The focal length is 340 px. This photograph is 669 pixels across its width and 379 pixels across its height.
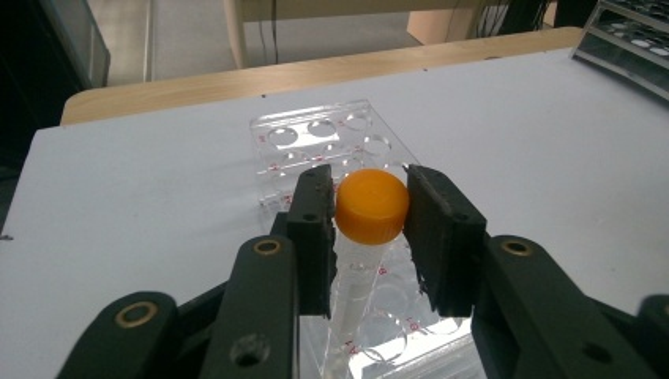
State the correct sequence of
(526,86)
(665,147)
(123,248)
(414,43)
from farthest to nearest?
(414,43) → (526,86) → (665,147) → (123,248)

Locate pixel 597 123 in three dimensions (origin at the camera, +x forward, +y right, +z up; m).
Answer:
(0.354, 0.275, 0.068)

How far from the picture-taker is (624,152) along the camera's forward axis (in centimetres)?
32.2

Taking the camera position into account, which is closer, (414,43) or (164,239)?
(164,239)

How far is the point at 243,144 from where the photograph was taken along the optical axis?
0.299m

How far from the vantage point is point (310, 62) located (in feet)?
1.487

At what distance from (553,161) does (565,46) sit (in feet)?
1.137

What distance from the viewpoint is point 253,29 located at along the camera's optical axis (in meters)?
1.475

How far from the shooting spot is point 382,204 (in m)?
0.085

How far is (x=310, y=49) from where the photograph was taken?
1954 mm

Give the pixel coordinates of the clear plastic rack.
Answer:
(316, 138)

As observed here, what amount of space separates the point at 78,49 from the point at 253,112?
127.5cm

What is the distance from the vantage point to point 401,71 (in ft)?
1.478

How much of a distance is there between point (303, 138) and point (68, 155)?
0.215 metres

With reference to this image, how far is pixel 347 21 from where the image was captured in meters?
2.281

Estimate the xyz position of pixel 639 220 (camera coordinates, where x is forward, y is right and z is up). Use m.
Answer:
(0.262, 0.236, -0.024)

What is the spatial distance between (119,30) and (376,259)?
2550mm

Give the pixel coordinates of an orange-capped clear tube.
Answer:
(373, 207)

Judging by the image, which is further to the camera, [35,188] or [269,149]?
[35,188]
